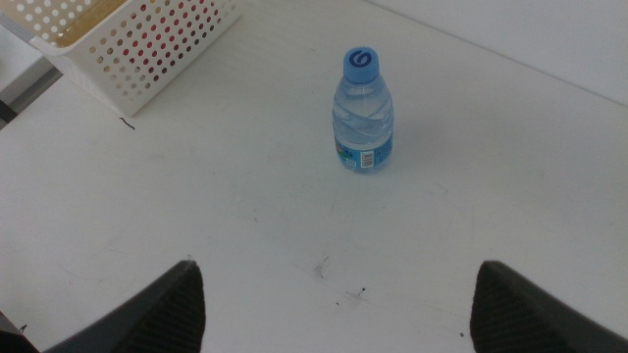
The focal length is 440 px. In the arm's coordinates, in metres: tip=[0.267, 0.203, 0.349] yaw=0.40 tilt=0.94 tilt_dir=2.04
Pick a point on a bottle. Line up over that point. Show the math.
Bottle: pixel (363, 113)
Where the gripper would land: below the picture
Error right in the picture ≈ 0.022 m
Error up in the picture ≈ 0.251 m
Picture right, in the arm's axes = (cos(yaw), sin(yaw)) = (cos(0.40), sin(0.40)) = (0.921, 0.389)
Picture up, in the arm's axes = (-sin(yaw), cos(yaw)) = (-0.389, 0.921)
Move = error right × picture right + error up × picture up = 0.022 × (0.921, 0.389) + 0.251 × (-0.389, 0.921) = (-0.077, 0.240) m
Target = tip + move = (0.267, 0.203) + (-0.077, 0.240) = (0.190, 0.443) m
Distance to move = √((-0.077)² + 0.240²) = 0.252 m
Already lined up (within 0.02 m)? 0.252 ≥ 0.02, so no
